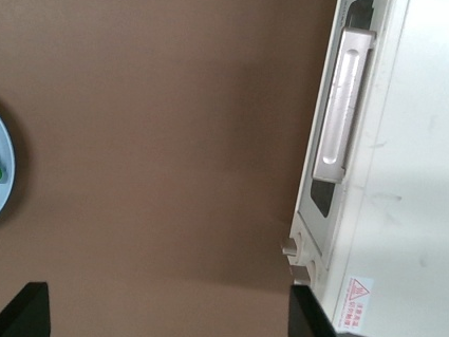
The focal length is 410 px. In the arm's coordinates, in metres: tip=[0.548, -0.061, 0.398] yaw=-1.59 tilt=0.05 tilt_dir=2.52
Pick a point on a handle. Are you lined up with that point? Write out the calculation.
Handle: pixel (340, 113)
Where the gripper would land: (204, 134)
Error right in the picture ≈ 0.124 m
Error up in the picture ≈ 0.044 m
Picture right, in the arm's axes = (cos(yaw), sin(yaw)) = (cos(-1.59), sin(-1.59)) = (-0.019, -1.000)
Picture up, in the arm's axes = (-sin(yaw), cos(yaw)) = (1.000, -0.019)
Move = error right × picture right + error up × picture up = 0.124 × (-0.019, -1.000) + 0.044 × (1.000, -0.019) = (0.042, -0.125) m
New position = tip + move = (0.548, -0.061) + (0.042, -0.125) = (0.590, -0.186) m
Distance to move = √(0.042² + (-0.125)²) = 0.132 m
Lined up (within 0.02 m)? 0.132 ≥ 0.02, so no
